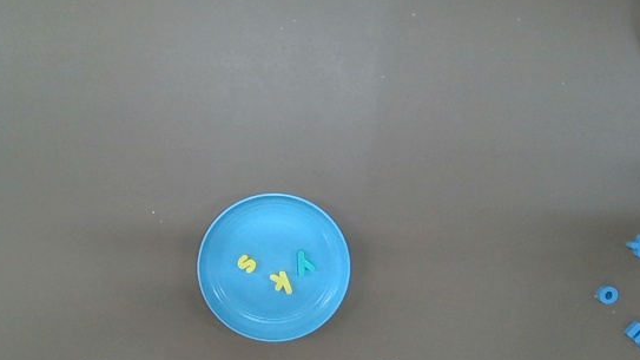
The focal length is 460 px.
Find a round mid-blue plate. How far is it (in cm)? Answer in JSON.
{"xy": [274, 261], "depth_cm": 61.0}
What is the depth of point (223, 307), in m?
0.606
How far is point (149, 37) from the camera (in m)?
0.573
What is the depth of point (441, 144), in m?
0.594
